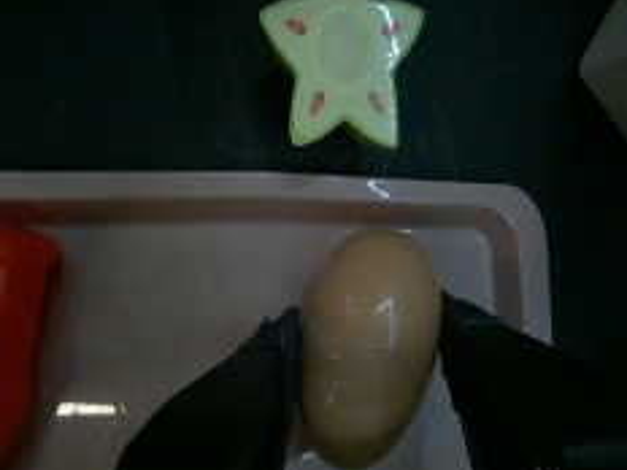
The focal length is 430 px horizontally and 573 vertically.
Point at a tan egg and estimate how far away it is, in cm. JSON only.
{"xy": [371, 341], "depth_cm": 11.7}
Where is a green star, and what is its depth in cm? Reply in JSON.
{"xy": [341, 36], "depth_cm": 11.9}
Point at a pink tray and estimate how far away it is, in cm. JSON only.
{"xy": [163, 252], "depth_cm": 13.6}
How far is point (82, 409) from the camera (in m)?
0.132
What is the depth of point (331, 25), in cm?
11.8
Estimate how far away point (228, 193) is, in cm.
13.3
